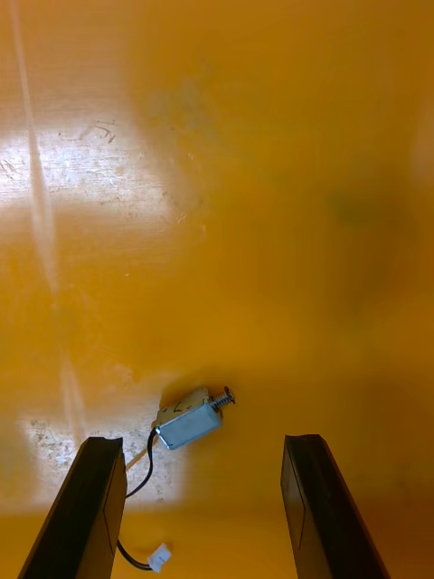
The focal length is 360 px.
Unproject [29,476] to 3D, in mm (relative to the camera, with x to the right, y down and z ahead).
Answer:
(-69, 76, 136)

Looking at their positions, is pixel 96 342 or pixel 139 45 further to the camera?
pixel 96 342

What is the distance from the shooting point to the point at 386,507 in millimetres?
143

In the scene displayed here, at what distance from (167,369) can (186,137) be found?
0.077 meters

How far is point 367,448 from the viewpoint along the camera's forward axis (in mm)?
136

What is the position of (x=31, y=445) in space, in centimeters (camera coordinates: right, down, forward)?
(-6.7, 6.2, 13.3)

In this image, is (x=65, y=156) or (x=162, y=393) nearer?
(x=65, y=156)

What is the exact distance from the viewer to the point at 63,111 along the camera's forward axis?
0.104 metres

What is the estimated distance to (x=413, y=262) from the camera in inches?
4.62

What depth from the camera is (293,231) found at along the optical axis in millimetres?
114

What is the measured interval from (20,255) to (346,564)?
11.6 centimetres

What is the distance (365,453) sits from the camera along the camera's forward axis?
136mm

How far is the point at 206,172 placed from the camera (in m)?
0.109

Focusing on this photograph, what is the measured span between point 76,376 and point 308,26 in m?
0.133

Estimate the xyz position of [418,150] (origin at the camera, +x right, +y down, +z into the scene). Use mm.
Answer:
(65, -40, 108)

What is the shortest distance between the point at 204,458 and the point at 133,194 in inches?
3.96

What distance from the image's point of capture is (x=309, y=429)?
0.133 metres

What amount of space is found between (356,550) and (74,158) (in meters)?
0.119

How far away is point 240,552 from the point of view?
0.485 ft

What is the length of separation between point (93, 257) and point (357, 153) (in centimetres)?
8.9

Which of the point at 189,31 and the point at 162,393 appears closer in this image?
the point at 189,31
